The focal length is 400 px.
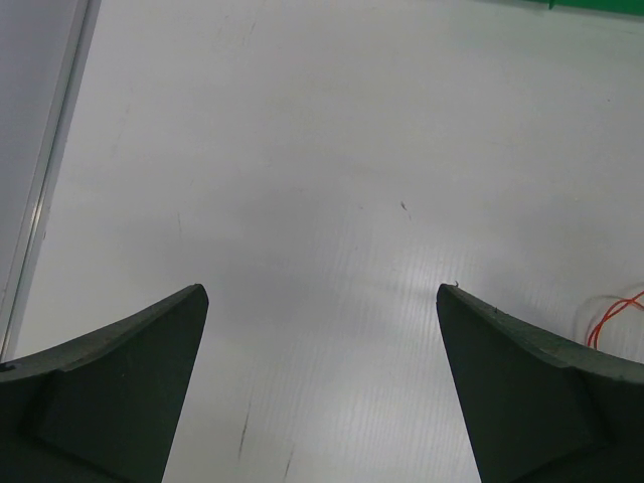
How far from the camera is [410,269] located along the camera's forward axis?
0.313 meters

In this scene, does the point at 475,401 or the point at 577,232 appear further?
the point at 577,232

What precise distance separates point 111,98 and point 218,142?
104mm

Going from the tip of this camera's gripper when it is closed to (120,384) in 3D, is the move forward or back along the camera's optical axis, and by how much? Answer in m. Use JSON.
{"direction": "back", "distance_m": 0.062}

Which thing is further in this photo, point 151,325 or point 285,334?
point 285,334

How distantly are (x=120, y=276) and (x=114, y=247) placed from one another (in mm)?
25

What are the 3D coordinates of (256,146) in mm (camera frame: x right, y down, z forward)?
(-56, -84, 326)

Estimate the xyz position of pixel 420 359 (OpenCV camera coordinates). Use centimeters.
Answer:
(7.5, 8.8, 31.0)

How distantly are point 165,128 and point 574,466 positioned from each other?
0.347m

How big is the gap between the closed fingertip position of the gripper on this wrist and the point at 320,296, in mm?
169

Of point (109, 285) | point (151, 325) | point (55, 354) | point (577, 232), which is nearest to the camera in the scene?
point (55, 354)

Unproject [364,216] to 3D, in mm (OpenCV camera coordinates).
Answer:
(33, -25, 318)

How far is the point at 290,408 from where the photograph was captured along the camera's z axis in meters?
0.315

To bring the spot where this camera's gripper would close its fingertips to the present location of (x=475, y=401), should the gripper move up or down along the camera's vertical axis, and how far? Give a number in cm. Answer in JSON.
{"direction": "down", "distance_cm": 2.7}

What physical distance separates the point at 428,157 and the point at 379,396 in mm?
194

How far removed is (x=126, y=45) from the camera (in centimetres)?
33.8

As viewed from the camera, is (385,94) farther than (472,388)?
Yes

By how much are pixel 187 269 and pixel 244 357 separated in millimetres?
86

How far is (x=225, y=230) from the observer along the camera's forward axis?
32.5cm

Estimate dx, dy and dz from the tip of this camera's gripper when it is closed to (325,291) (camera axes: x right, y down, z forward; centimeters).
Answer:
(0.3, 1.8, 16.8)

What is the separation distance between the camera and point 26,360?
79 mm

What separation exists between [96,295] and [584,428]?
355 mm

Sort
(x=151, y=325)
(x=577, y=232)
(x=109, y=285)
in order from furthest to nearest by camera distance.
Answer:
1. (x=109, y=285)
2. (x=577, y=232)
3. (x=151, y=325)

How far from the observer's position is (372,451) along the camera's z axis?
310 mm

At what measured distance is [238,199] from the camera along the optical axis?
325 millimetres

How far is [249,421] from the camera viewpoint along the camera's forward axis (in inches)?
12.48

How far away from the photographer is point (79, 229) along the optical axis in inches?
13.13
